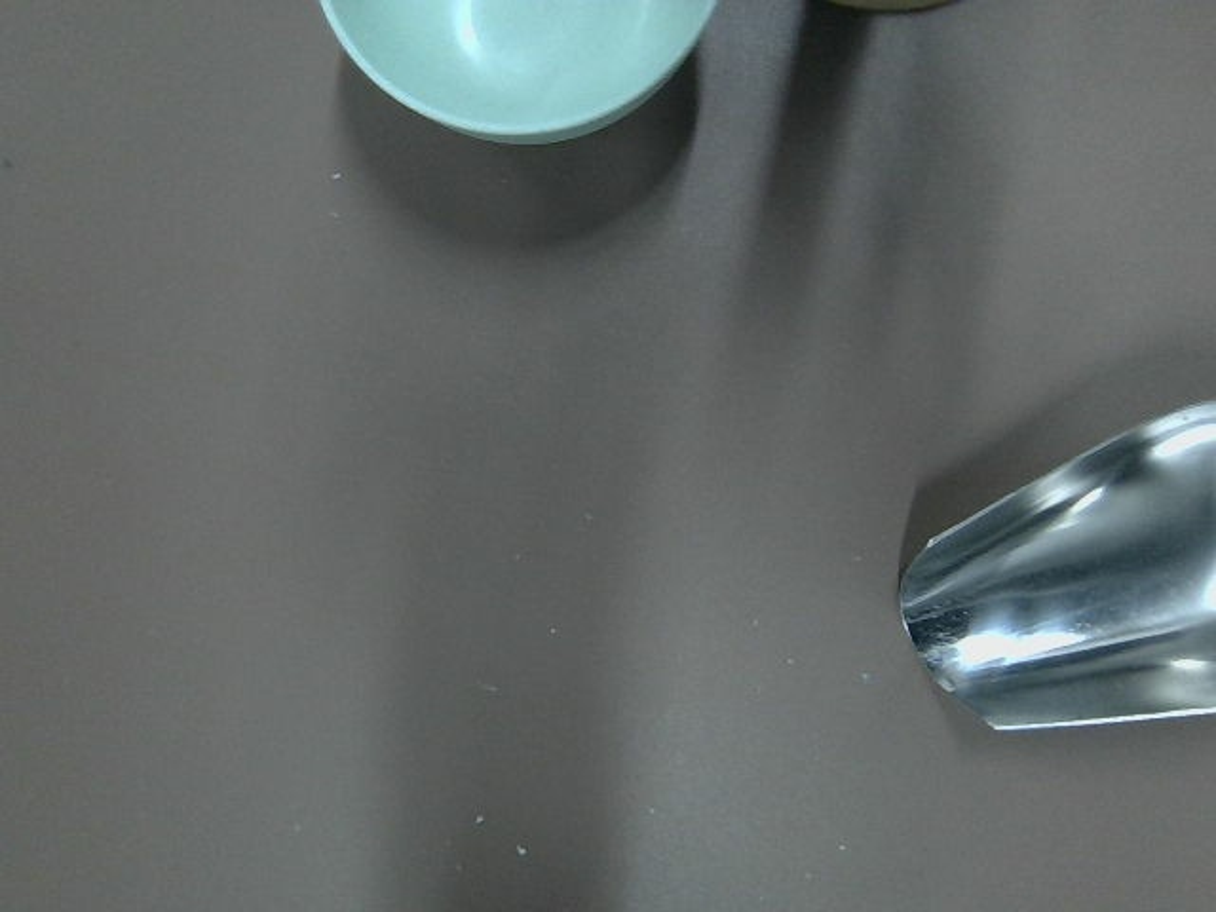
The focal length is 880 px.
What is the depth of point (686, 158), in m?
0.322
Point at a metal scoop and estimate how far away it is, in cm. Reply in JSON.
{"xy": [1072, 608], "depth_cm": 30.1}
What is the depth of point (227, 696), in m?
0.335
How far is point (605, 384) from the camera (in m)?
0.324
